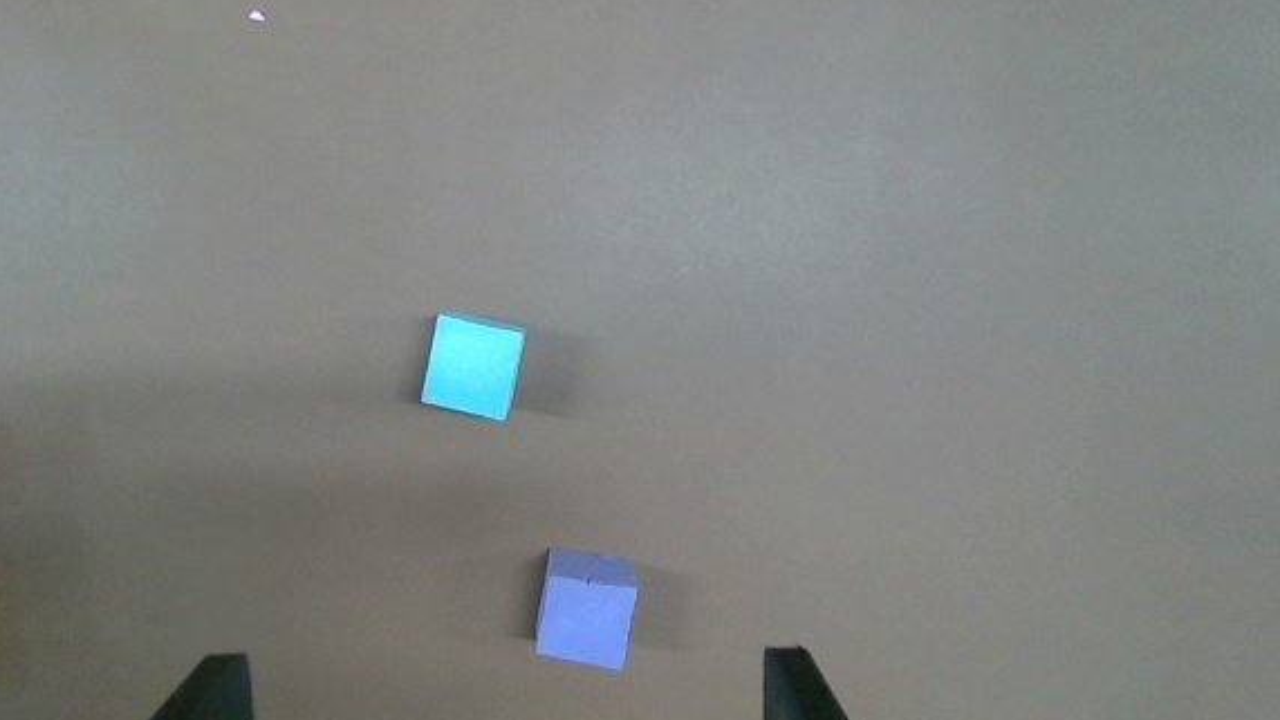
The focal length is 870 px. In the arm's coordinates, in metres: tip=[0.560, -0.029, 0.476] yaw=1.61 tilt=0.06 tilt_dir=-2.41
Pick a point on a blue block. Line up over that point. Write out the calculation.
Blue block: pixel (590, 588)
Spot straight below the gripper: (571, 378)
Gap right in the picture ≈ 0.013 m
Gap up in the picture ≈ -0.140 m
Picture right, in the arm's axes = (cos(yaw), sin(yaw)) = (cos(1.61), sin(1.61)) = (-0.039, 0.999)
Picture up, in the arm's axes = (-sin(yaw), cos(yaw)) = (-0.999, -0.039)
Move = gap right × picture right + gap up × picture up = 0.013 × (-0.039, 0.999) + (-0.140) × (-0.999, -0.039) = (0.139, 0.018) m
New position = tip + move = (0.560, -0.029) + (0.139, 0.018) = (0.699, -0.011) m
Length of the move = √(0.139² + 0.018²) = 0.140 m
Lined up already (within 0.02 m)? 0.140 ≥ 0.02, so no
